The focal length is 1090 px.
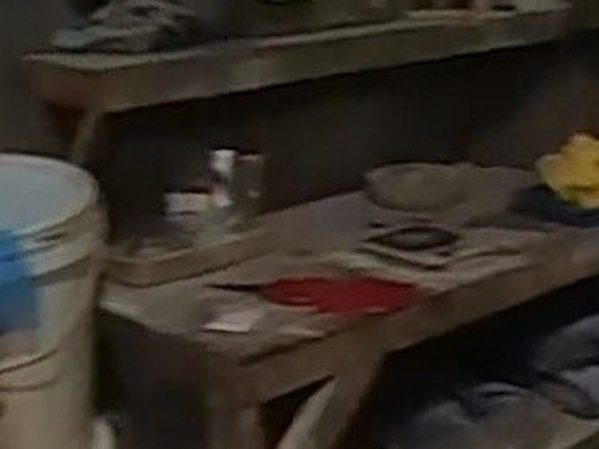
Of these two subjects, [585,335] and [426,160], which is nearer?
[585,335]

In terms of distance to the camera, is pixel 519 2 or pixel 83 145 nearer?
pixel 83 145

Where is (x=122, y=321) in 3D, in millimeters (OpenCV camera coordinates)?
(-239, 130, 1474)

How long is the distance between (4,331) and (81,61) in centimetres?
40.5

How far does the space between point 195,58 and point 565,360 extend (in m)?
0.856

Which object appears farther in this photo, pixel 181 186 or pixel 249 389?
pixel 181 186

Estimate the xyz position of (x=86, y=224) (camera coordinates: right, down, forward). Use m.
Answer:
(-0.264, 0.000, 1.354)

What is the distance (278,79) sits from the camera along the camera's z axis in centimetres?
161.2

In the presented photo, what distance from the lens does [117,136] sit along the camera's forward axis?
60.57 inches

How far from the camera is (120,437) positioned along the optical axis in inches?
65.18

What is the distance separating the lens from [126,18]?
1569 millimetres

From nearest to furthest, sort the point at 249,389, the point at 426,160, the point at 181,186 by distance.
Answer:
the point at 249,389
the point at 181,186
the point at 426,160

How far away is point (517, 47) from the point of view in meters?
1.997

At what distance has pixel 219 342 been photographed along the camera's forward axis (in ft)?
4.549

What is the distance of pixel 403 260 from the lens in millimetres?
1678

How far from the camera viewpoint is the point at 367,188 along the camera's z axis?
2063 mm

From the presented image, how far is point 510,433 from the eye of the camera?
6.067 ft

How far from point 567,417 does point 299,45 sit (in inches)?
33.13

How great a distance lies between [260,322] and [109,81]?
397 mm

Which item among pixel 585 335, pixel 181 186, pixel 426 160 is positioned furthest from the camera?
pixel 426 160

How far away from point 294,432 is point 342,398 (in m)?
0.089

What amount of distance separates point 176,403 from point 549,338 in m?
0.667

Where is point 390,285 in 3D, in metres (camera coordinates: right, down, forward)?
(0.134, 0.089, 1.607)
